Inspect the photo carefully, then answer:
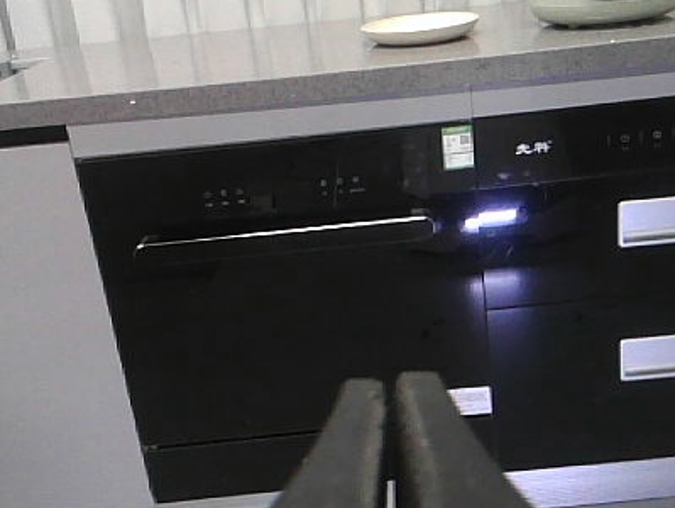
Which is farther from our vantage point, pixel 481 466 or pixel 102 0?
pixel 102 0

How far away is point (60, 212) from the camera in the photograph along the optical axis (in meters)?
1.280

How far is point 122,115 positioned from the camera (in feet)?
4.012

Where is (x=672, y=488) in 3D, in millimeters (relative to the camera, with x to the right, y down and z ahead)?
(585, 410, 1458)

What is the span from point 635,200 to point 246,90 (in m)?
0.604

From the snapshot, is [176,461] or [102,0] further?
[102,0]

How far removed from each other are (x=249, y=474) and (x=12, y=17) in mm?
1081

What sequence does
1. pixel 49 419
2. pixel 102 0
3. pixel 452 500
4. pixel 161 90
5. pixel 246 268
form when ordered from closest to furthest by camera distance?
pixel 452 500
pixel 161 90
pixel 246 268
pixel 49 419
pixel 102 0

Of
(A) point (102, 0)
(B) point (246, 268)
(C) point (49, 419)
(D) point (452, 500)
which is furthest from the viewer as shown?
(A) point (102, 0)

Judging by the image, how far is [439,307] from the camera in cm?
132.9

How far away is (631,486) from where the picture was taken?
4.788 ft

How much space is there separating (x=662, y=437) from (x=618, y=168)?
0.495 m

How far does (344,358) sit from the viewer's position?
136.7 centimetres

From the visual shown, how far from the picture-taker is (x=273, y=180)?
1.257m

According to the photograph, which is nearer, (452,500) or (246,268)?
(452,500)

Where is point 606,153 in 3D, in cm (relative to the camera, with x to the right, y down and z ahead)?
(39.9, -14.9, 122.2)

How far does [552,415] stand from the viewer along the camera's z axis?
1405 millimetres

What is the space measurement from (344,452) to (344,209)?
1.182 metres

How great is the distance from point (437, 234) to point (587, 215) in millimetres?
232

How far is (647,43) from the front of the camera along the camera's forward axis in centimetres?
114.2

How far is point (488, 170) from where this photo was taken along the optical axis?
124.0 centimetres

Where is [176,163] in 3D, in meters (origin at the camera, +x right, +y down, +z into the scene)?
(-0.237, -0.134, 1.251)

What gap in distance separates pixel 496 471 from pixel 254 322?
1.268m
